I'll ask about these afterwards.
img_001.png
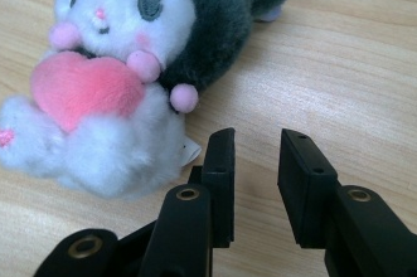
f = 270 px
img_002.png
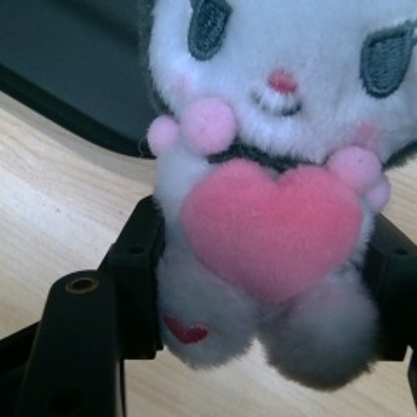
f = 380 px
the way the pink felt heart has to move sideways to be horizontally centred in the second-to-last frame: right.
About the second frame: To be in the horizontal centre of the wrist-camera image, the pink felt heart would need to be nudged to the left.
